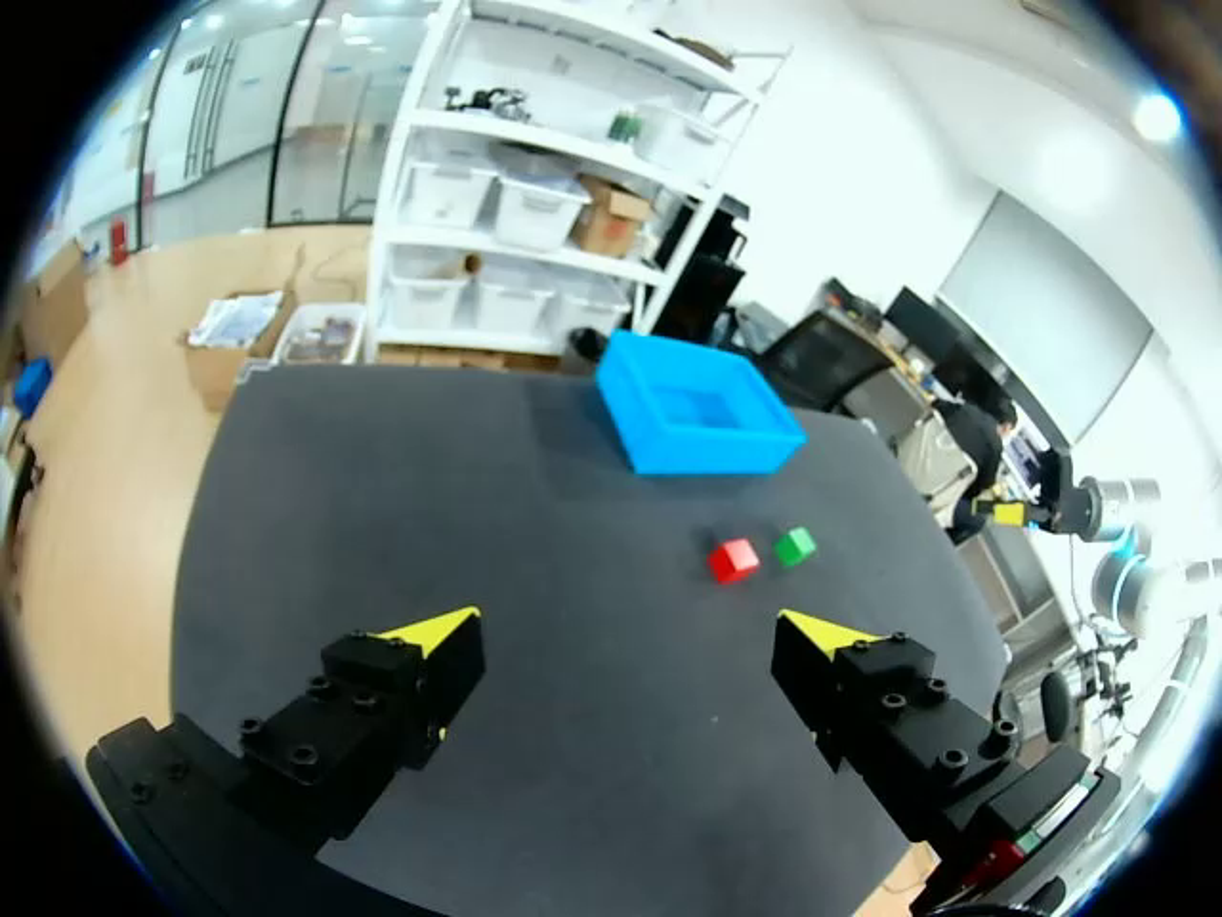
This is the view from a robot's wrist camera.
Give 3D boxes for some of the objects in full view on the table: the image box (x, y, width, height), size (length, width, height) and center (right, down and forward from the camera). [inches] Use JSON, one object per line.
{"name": "red cube", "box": [708, 539, 52, 46], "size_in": [1.3, 1.3, 1.1], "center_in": [4.4, 3.9, 13.9]}

